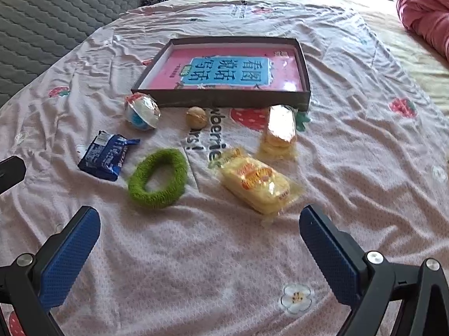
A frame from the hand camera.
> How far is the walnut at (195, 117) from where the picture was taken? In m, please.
0.345 m
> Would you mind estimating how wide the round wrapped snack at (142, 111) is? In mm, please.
53 mm
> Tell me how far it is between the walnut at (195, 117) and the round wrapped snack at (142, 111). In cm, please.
7.8 cm
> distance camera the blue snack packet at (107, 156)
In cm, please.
30.1 cm
